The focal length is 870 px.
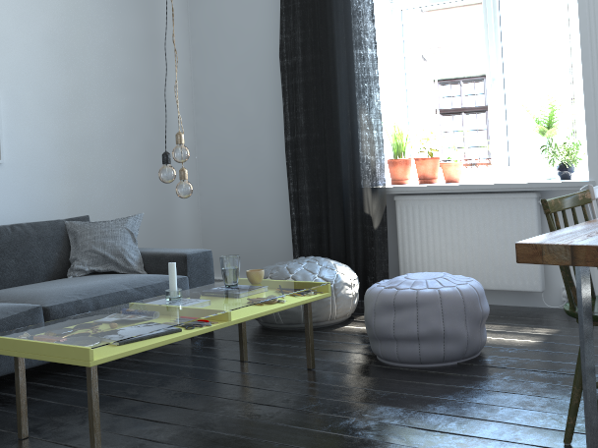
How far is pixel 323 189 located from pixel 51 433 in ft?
9.16

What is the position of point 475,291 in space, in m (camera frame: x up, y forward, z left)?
(-0.32, 4.13, -0.84)

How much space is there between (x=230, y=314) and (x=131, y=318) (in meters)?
6.60

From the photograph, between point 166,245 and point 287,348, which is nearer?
point 287,348

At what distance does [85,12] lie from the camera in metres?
5.92

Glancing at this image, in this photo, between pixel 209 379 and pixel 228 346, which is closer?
pixel 209 379

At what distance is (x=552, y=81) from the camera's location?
5417mm

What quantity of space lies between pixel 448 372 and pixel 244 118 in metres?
3.07

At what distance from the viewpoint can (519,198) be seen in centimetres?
516

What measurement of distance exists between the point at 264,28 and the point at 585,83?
2460 millimetres

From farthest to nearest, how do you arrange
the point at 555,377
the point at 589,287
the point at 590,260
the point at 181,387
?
the point at 181,387 → the point at 555,377 → the point at 589,287 → the point at 590,260

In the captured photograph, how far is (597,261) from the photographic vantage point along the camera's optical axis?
2.44 m

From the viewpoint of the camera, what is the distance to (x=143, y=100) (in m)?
6.34

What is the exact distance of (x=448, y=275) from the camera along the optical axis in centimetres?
428

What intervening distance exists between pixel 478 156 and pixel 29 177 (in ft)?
9.60

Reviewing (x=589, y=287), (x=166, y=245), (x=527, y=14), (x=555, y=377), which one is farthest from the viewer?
(x=166, y=245)

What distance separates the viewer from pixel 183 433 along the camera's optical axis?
3.39 meters

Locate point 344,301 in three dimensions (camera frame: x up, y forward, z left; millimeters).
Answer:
(-448, 5145, -271)

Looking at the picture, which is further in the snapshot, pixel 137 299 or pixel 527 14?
pixel 527 14

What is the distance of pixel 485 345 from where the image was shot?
4406 millimetres

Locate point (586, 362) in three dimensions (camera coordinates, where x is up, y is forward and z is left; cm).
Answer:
(-41, 260, -86)

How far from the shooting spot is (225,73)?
6.50 meters

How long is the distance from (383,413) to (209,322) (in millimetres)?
777
